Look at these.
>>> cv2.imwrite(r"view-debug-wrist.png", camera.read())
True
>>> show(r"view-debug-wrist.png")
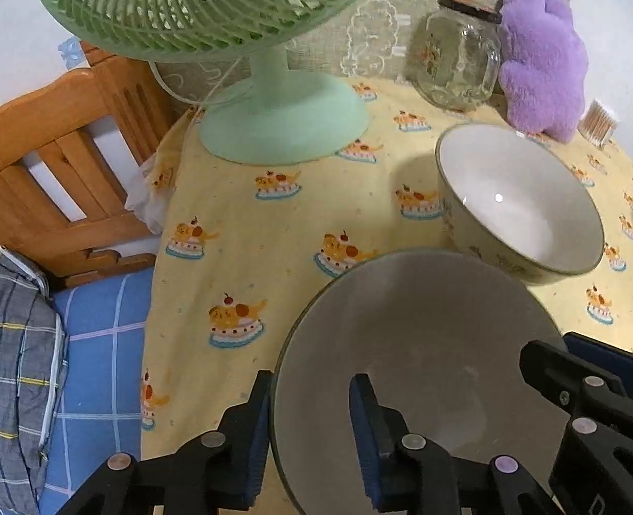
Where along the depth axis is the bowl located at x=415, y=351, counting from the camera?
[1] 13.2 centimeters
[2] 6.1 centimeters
[1]
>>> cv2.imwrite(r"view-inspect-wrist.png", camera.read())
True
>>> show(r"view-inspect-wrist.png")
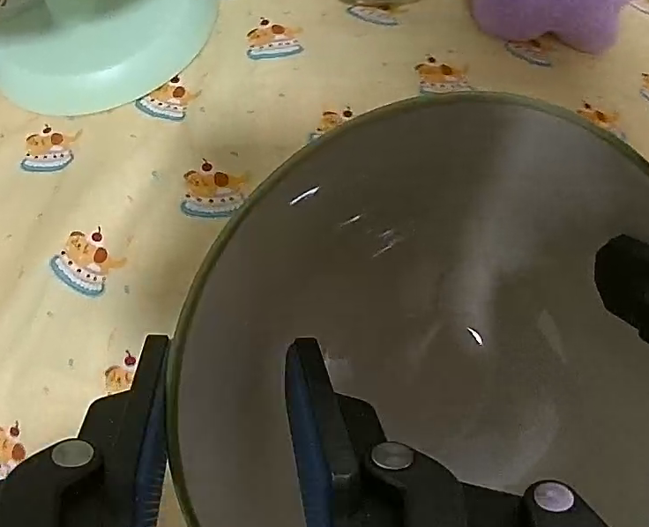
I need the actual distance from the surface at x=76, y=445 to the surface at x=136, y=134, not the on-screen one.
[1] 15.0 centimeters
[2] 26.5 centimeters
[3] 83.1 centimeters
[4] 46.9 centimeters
[2]
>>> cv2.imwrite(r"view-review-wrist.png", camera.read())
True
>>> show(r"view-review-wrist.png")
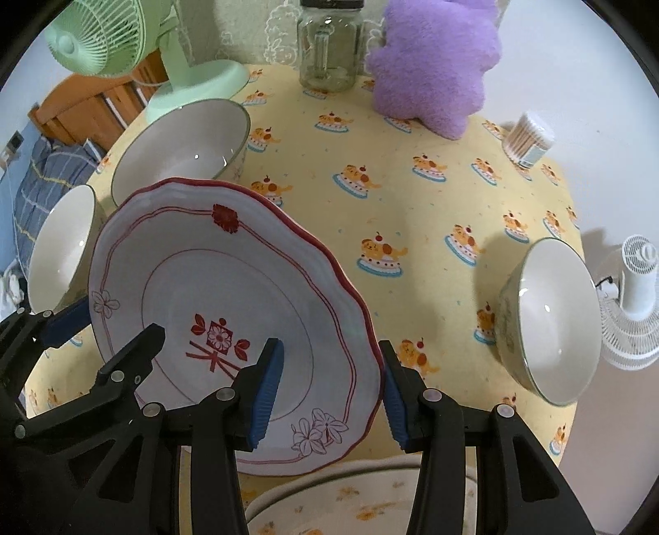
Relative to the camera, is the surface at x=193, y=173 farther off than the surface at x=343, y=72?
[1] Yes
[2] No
[2]
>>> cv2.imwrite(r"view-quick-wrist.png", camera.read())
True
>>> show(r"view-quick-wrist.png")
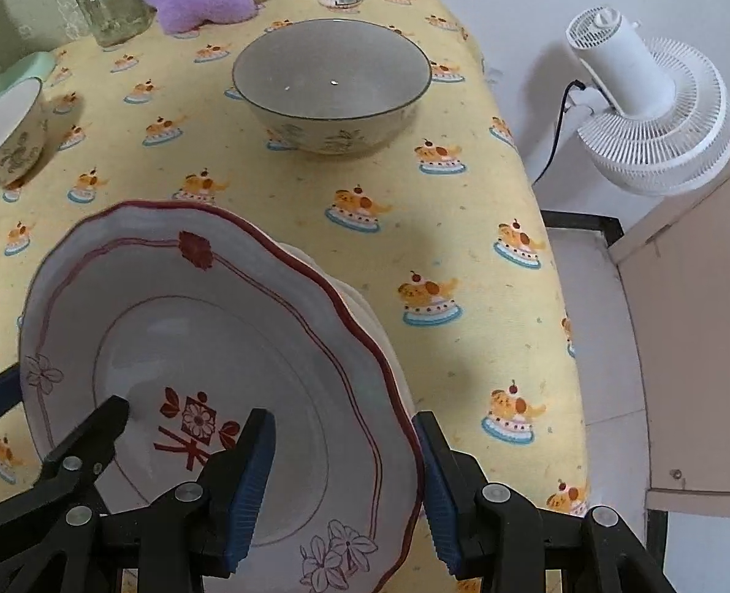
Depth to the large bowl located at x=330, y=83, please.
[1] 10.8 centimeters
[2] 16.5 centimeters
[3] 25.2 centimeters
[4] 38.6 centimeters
[3]
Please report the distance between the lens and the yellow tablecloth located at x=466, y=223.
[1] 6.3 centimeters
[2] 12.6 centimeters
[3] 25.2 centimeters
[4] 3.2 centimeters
[3]
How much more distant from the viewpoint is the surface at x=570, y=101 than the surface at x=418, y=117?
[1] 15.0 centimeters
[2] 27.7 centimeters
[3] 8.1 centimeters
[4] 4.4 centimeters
[1]
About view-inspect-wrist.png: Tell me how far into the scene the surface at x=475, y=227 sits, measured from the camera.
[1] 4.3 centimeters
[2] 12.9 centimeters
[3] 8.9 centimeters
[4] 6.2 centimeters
[2]
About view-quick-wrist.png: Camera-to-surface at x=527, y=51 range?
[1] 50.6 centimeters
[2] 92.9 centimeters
[1]
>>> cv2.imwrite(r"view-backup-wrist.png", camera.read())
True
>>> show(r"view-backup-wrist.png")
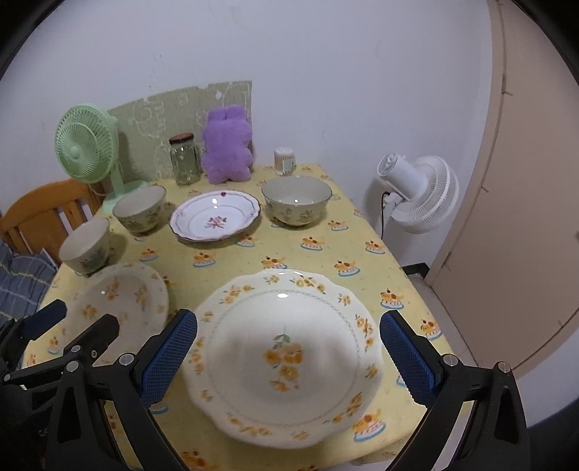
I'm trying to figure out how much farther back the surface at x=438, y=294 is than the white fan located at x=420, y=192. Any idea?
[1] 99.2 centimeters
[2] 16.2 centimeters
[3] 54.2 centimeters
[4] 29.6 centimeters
[3]
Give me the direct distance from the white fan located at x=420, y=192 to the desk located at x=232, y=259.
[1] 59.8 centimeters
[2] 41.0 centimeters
[1]
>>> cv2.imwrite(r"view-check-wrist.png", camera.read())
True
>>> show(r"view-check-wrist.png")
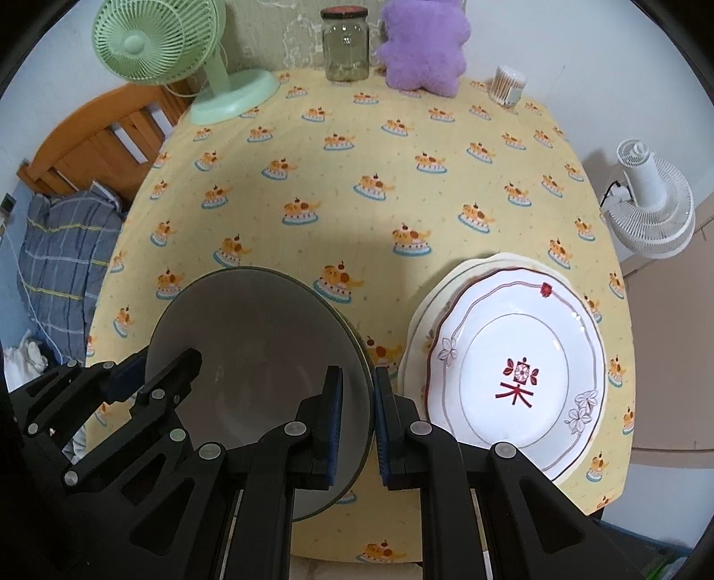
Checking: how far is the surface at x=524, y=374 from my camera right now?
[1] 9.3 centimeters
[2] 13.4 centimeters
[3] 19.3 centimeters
[3]
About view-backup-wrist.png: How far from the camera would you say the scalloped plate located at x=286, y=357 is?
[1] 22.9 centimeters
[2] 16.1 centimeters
[1]
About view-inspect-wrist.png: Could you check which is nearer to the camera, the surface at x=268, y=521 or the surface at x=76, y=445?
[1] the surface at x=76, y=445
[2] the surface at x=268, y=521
[1]
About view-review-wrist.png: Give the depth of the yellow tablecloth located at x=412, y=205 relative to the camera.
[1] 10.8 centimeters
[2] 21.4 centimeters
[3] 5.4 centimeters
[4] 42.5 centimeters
[2]
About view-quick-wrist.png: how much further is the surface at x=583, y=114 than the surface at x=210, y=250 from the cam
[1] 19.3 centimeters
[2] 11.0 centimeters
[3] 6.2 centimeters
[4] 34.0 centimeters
[4]
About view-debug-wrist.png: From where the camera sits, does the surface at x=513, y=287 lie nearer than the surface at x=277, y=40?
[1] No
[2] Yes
[2]
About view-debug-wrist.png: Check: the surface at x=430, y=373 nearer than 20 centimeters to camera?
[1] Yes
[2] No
[1]
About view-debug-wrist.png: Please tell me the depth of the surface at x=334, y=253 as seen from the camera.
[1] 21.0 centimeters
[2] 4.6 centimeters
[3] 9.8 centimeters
[1]
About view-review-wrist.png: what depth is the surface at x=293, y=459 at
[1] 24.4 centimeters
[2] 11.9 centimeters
[2]
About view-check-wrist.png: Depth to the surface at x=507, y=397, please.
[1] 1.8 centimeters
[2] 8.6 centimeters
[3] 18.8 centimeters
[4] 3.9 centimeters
[3]
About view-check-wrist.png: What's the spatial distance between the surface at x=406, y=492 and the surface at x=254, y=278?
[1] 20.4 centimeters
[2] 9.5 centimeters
[1]
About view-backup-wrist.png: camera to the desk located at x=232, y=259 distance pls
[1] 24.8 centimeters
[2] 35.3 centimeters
[2]
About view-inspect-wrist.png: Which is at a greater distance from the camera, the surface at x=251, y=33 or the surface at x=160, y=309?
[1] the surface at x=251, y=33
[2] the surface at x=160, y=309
[1]
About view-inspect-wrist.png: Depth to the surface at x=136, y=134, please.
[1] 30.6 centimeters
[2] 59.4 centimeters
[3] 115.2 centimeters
[1]
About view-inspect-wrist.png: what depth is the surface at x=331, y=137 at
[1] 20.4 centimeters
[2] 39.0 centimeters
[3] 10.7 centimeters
[3]
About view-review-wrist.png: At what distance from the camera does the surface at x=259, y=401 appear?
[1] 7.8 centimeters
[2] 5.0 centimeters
[1]
